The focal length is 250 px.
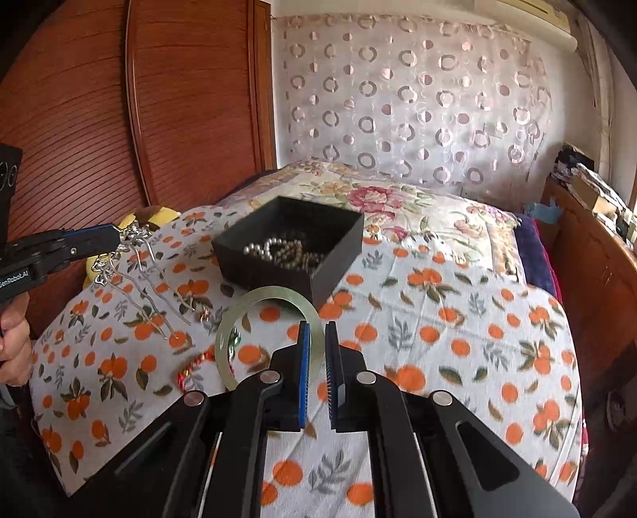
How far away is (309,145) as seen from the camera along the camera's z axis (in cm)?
208.0

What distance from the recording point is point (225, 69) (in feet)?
2.690

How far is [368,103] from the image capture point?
163.4cm

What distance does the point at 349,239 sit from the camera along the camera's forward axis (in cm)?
25.5

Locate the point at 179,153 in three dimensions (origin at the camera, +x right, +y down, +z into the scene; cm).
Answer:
(-56.9, -47.7, 81.9)

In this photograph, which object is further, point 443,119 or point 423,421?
point 443,119

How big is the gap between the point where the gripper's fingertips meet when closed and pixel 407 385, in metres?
0.104

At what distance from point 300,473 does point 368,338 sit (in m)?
0.132

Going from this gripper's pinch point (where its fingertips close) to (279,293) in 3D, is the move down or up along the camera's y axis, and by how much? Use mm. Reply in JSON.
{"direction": "up", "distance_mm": 22}

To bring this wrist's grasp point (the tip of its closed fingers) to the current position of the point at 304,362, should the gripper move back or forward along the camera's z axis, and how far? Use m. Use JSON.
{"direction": "back", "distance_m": 0.041}

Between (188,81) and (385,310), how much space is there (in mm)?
1113

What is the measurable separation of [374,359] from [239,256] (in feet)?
0.517

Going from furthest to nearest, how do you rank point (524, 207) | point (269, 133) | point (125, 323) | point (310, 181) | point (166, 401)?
point (269, 133)
point (524, 207)
point (310, 181)
point (125, 323)
point (166, 401)

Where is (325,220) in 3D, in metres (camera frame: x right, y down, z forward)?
(0.010, -0.061, 0.306)

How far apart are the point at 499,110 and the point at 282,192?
1750 millimetres

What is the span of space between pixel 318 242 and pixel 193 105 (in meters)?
0.959

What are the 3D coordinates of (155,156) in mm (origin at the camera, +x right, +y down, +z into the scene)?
(-618, -429, 718)

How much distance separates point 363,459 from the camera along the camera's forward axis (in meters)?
0.132

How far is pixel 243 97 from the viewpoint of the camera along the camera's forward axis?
1.004m

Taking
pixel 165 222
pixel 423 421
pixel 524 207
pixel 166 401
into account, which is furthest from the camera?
pixel 524 207

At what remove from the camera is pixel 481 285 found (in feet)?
0.844

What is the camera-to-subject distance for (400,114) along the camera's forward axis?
5.195 ft

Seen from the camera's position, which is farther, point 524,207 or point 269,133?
point 269,133

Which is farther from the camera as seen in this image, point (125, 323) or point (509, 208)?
point (509, 208)

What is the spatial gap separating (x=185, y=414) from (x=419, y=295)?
0.248 meters

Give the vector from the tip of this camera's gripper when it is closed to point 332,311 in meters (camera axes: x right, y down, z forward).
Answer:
(0.014, 0.006, 0.112)

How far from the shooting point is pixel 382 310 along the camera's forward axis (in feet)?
0.785
